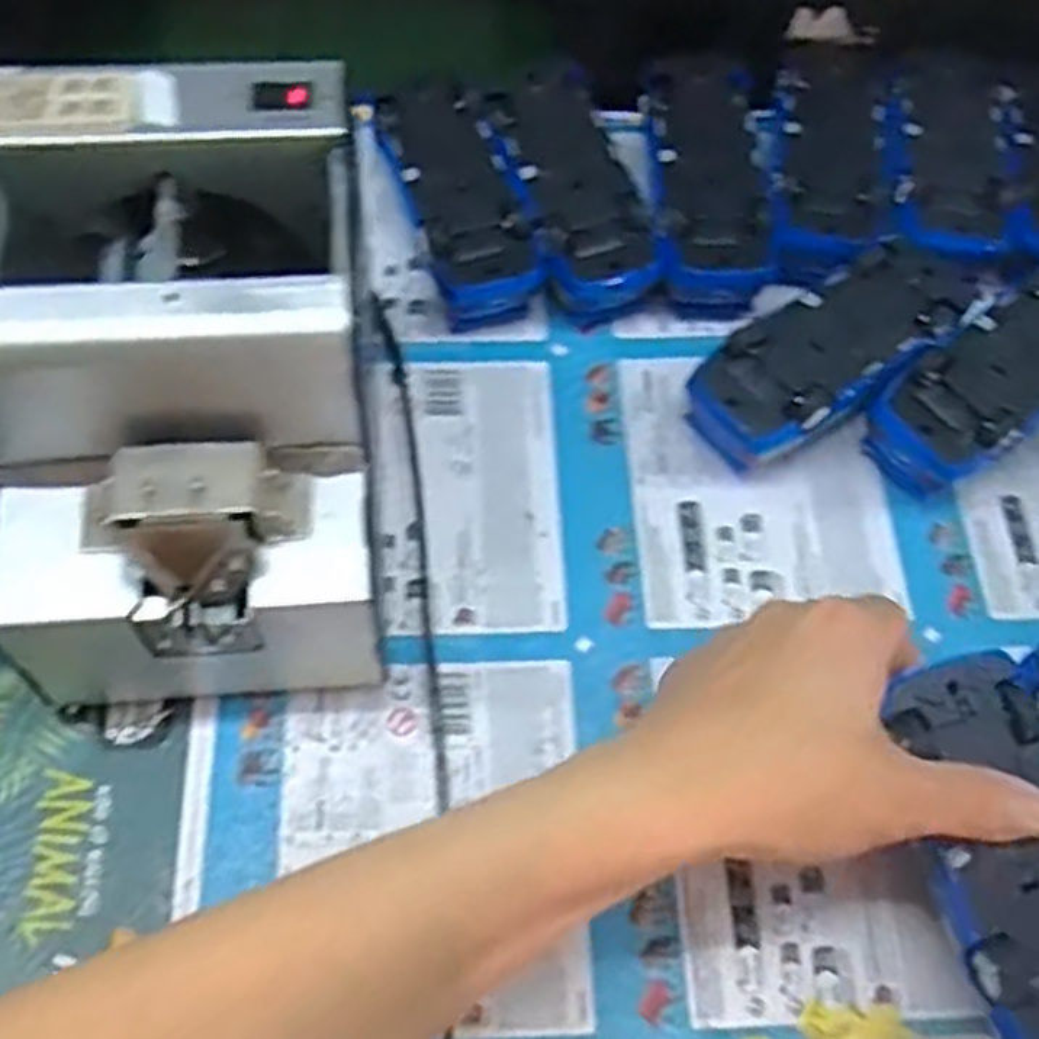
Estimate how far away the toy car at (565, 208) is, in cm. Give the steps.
Edges: (527, 71), (623, 312)
True span ≈ 12.2 cm
Span in the image = √((623 - 527)² + (312 - 71)²) = 259 px
Focal length ≈ 1090 px
Distance = focal length × true span / span in the image = 1090 × 12.2 / 259 = 51.3 cm
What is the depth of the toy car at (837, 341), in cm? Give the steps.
Edges: (701, 437), (969, 267)
True span ≈ 13.7 cm
Span in the image = √((969 - 701)² + (437 - 267)²) = 317 px
Distance = focal length × true span / span in the image = 1090 × 13.7 / 317 = 47.1 cm
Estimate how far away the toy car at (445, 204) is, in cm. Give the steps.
Edges: (415, 84), (508, 317)
True span ≈ 11.7 cm
Span in the image = √((508 - 415)² + (317 - 84)²) = 251 px
Distance = focal length × true span / span in the image = 1090 × 11.7 / 251 = 50.8 cm
